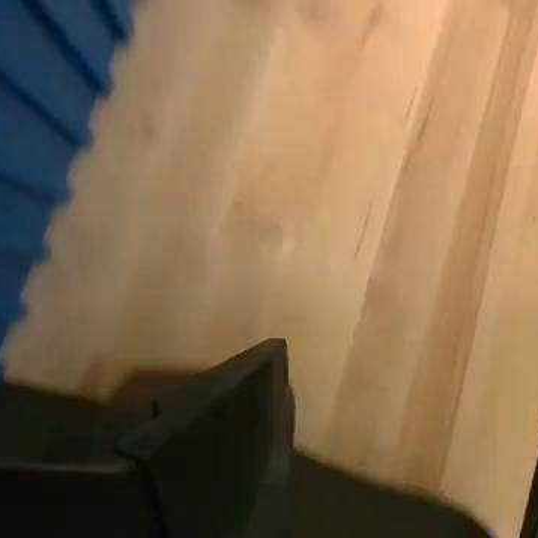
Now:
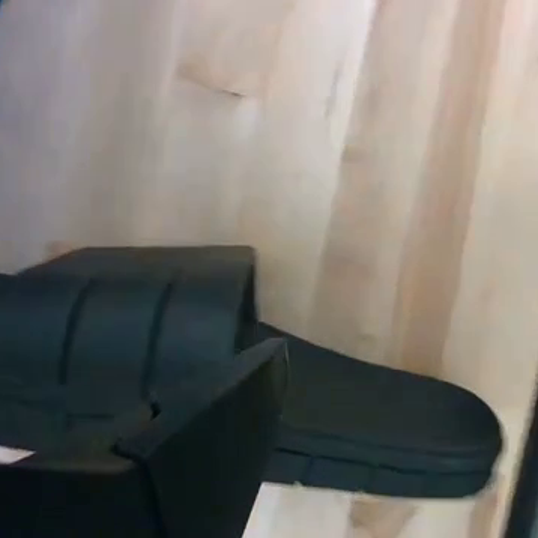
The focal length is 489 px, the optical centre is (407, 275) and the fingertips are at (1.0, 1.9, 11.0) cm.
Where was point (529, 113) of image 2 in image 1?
[526, 256]
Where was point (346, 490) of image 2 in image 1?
out of view
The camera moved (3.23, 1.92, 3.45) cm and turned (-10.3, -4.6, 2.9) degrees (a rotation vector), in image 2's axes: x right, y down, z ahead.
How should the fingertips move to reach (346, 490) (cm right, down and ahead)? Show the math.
Match in image 1: out of view, so can't triangulate
Depth ≈ 19.2 cm
Right of the camera = (x − centre x) × depth ÷ focal length = (346 − 407) × 19.2 ÷ 489 = -2.4 cm
Down from the camera = (y − centre y) × depth ÷ focal length = (490 − 275) × 19.2 ÷ 489 = 8.4 cm
From the fingertips = (right, down, depth) − fingertips = (-2.4, 8.4, 19.2) − (1.0, 1.9, 11.0) = (-3.4, 6.5, 8.2) cm
Is that point where the fingertips would close? no
